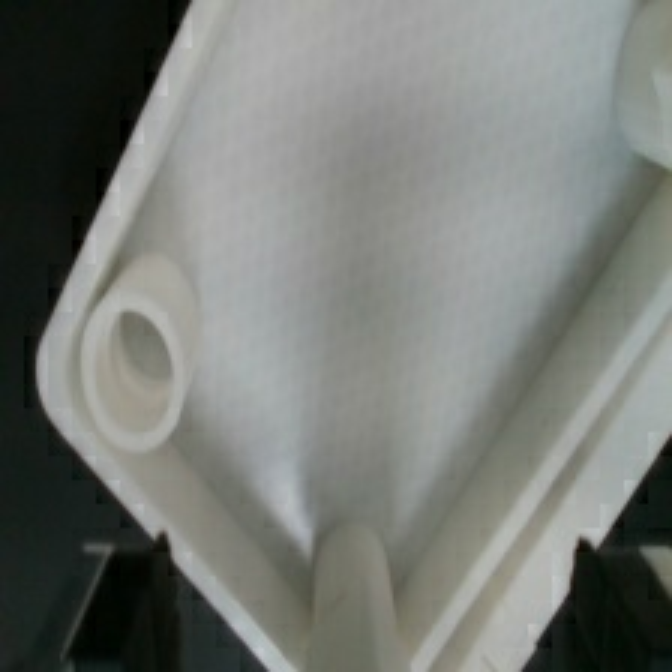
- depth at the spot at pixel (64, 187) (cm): 16.9
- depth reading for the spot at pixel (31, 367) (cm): 18.2
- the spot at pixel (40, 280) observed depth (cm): 17.6
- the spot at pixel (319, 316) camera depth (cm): 18.3
